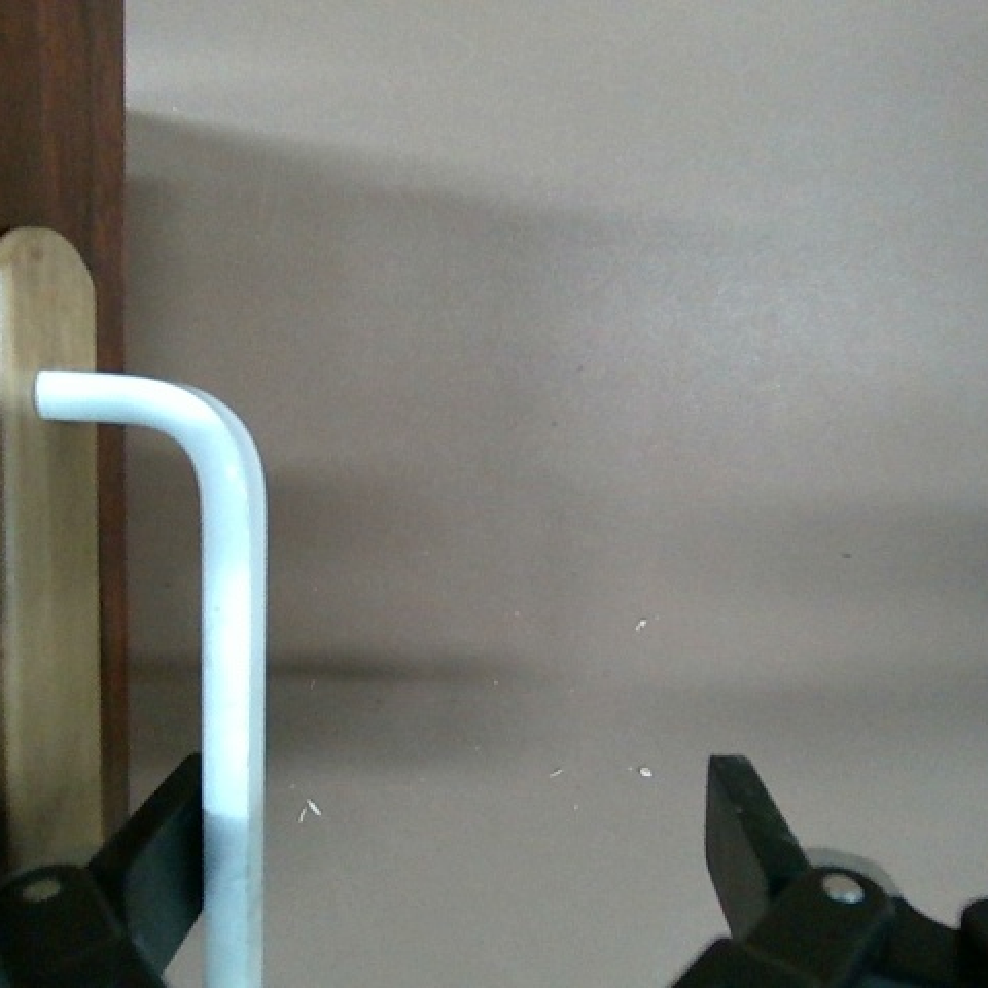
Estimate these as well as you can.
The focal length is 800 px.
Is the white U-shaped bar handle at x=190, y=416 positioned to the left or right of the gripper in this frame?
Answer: left
